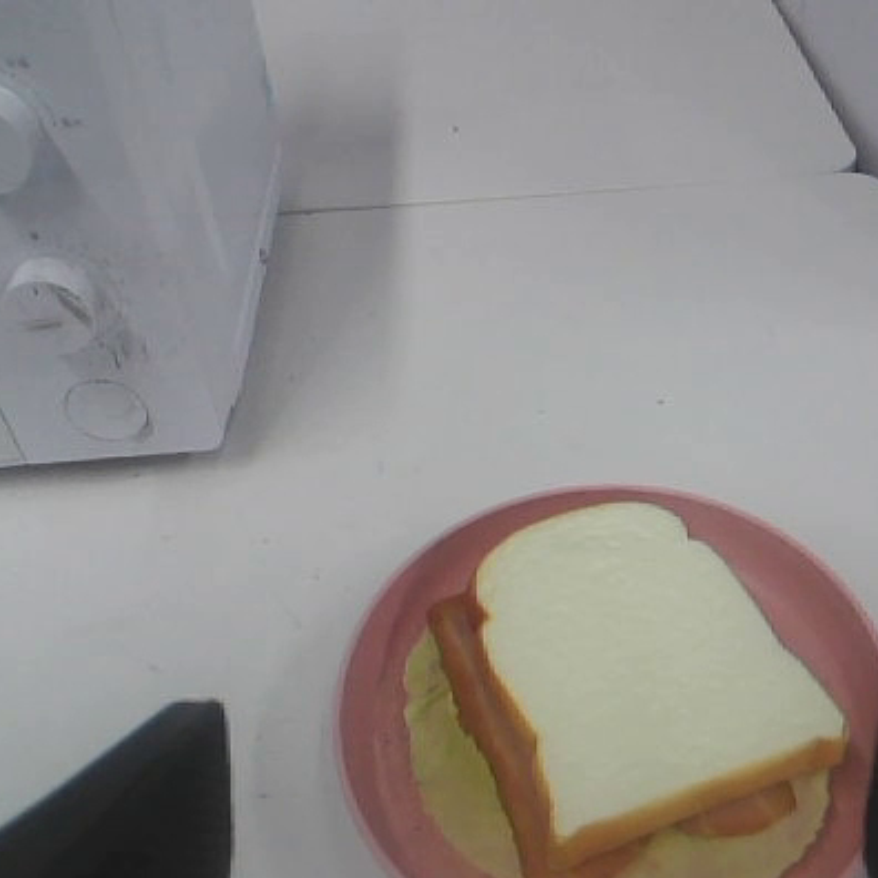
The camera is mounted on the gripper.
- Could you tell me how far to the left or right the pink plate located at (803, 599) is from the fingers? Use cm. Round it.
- Should be 11 cm right.
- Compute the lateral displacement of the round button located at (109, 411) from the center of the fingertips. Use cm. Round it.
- Probably 19 cm left.
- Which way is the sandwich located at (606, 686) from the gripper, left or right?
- Hmm, right.
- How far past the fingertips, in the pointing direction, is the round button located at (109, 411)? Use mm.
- Approx. 393 mm.
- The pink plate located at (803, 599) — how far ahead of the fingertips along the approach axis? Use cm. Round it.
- Still 30 cm.
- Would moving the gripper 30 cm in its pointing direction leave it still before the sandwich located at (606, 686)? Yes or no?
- no
